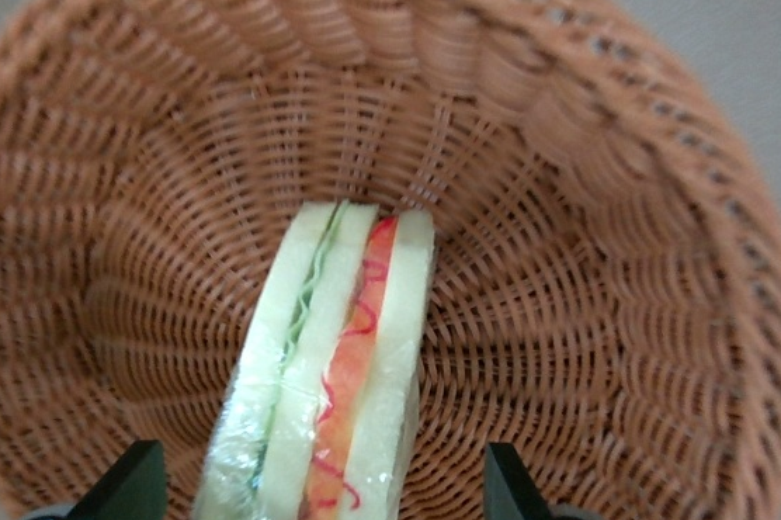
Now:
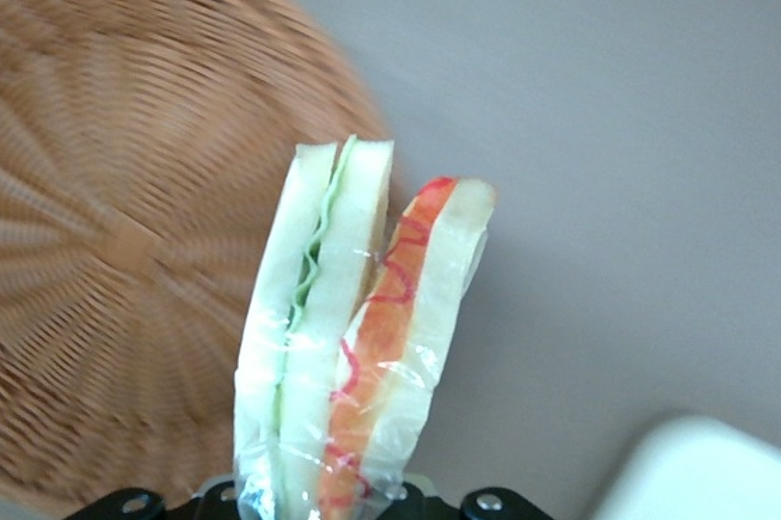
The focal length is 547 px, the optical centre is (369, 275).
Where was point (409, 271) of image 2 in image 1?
moved
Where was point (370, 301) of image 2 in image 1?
moved
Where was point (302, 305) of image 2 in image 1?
moved
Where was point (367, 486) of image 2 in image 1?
moved
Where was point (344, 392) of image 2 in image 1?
moved
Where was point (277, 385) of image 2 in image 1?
moved
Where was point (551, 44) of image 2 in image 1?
out of view
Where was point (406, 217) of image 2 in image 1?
moved
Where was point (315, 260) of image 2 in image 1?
moved
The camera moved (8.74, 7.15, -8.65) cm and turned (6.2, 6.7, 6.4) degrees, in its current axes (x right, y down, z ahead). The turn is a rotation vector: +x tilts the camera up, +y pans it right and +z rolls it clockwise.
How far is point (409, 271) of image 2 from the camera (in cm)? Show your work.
Same point in image 1: it moved, so can't triangulate
Depth by eye: about 11.3 cm
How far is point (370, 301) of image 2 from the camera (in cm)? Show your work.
Same point in image 1: it moved, so can't triangulate
Depth by eye: about 11.2 cm
